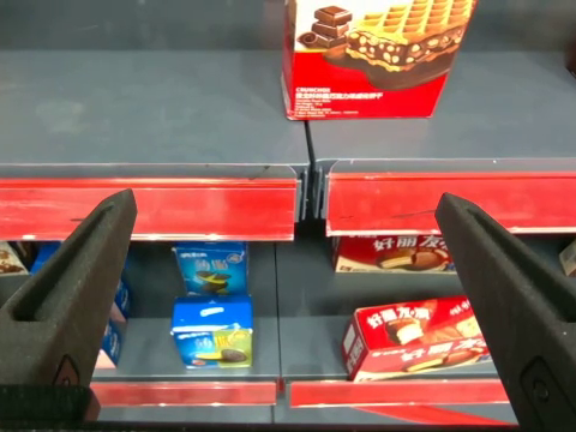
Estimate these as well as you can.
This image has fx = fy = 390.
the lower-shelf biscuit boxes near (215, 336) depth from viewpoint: 19in
